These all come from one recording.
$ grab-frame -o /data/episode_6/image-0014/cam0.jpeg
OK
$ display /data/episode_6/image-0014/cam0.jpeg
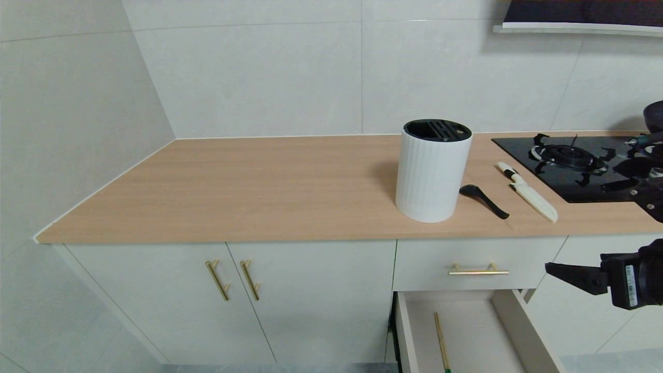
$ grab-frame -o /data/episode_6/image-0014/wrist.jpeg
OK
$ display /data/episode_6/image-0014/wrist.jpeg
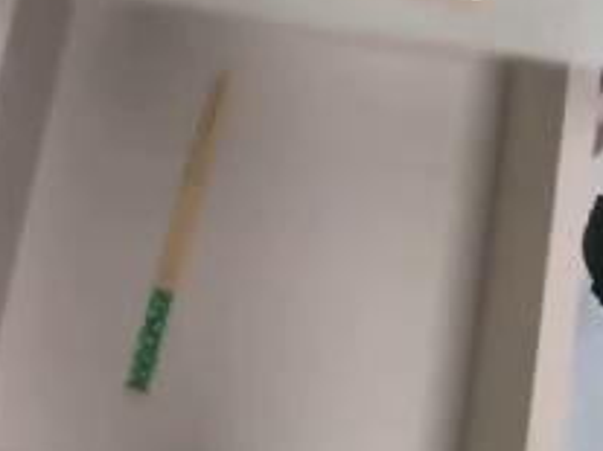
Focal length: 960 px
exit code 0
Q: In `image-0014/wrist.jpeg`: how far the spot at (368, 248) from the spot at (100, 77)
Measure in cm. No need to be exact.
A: 23
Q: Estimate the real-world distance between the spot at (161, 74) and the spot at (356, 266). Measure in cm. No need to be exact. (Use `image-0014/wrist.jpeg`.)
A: 20
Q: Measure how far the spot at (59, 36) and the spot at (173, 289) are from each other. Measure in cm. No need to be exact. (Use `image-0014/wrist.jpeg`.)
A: 19
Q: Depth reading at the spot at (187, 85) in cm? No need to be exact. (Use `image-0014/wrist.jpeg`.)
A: 69
